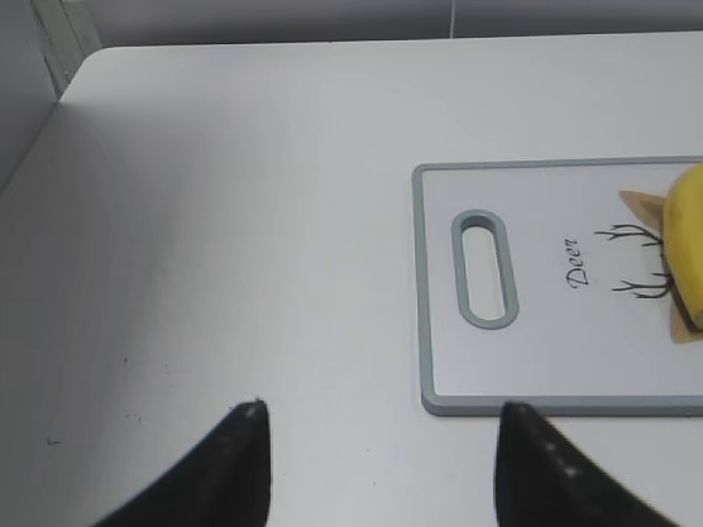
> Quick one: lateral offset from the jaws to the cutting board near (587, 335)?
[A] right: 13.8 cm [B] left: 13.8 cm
[A] right: 13.8 cm
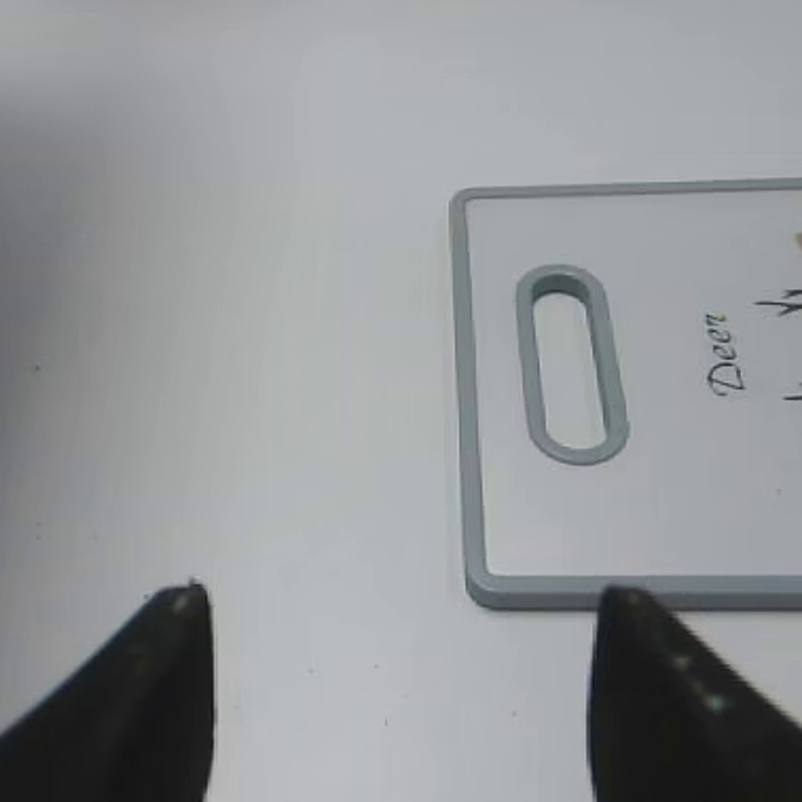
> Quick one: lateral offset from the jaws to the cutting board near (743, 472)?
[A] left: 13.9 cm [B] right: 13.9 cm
[B] right: 13.9 cm
